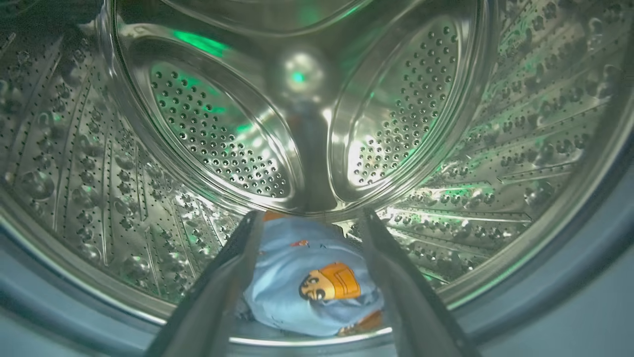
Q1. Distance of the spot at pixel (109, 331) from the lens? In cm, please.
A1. about 13.8 cm

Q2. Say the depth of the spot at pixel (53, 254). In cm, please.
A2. about 13.7 cm

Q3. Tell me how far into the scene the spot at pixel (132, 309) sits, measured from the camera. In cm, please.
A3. about 15.4 cm

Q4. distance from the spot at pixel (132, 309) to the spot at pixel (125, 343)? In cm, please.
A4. about 2.1 cm

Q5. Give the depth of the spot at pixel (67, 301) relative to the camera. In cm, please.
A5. about 13.0 cm

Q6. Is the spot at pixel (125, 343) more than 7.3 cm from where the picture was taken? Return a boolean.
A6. true

